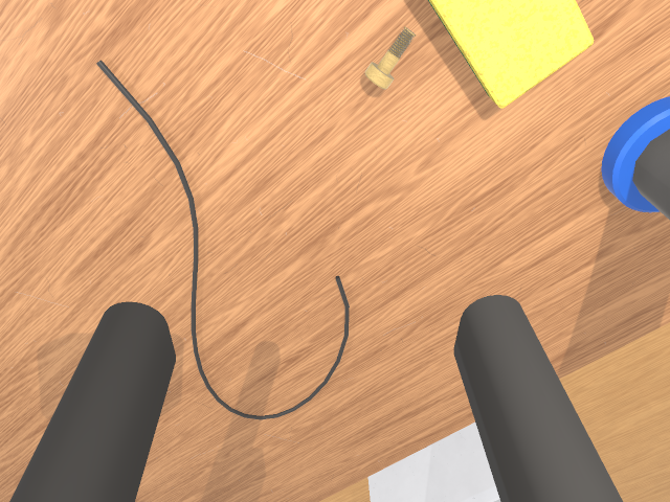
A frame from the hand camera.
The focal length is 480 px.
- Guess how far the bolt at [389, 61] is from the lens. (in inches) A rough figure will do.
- Around 12 in
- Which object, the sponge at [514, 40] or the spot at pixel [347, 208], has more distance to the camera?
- The spot at pixel [347, 208]
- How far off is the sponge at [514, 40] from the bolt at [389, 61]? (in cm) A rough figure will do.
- Around 8 cm
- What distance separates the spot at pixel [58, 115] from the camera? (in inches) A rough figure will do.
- Around 14 in
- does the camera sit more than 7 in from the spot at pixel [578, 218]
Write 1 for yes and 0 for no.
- 1
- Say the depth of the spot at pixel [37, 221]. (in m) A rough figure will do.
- Around 0.39 m
